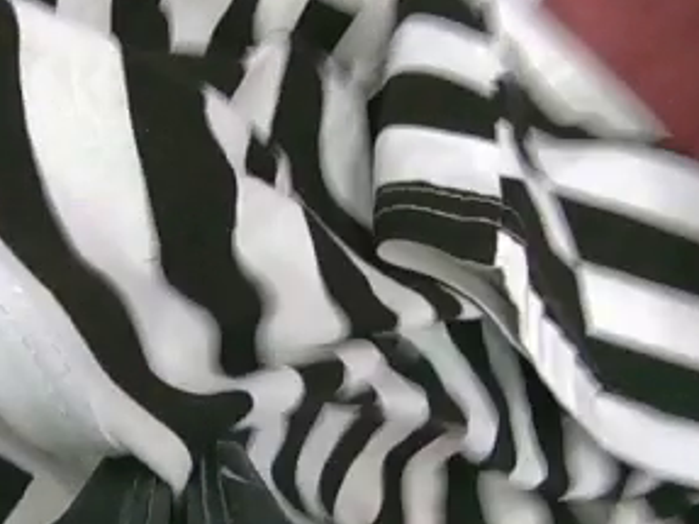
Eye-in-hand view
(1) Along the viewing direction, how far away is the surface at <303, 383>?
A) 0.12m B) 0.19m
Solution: B
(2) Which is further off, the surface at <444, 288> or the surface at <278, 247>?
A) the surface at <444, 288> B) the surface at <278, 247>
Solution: A
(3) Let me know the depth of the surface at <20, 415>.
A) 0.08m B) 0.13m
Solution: B
